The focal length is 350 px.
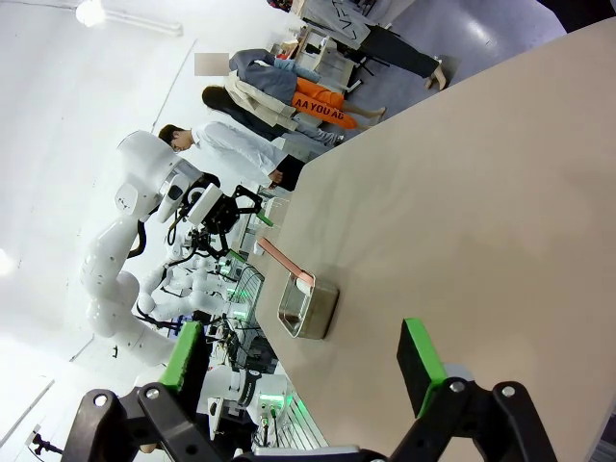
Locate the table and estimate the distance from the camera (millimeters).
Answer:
[463, 193], 402 millimeters

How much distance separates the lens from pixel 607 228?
20.6 cm

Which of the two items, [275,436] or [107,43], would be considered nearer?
[275,436]

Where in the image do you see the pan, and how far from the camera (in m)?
(309, 306), 0.609 m

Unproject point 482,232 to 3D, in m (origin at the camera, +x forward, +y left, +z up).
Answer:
(0.352, -0.190, 0.005)

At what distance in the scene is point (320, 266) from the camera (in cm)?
79.2

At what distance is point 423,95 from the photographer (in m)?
2.413

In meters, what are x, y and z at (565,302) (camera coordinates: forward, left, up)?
(0.228, -0.209, -0.054)

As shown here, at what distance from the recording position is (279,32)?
12.928 feet

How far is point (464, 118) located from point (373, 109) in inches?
123.71

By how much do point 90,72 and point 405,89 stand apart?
3718 mm

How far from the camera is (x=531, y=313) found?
0.259 m

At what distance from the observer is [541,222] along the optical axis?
0.278m

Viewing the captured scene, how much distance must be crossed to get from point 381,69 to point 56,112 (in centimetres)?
395.3

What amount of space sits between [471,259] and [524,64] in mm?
256

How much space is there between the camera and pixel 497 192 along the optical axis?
0.346 metres

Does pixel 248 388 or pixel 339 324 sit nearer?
pixel 339 324

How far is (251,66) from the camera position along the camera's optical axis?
2.484 meters

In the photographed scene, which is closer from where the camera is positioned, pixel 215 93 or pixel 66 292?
pixel 215 93
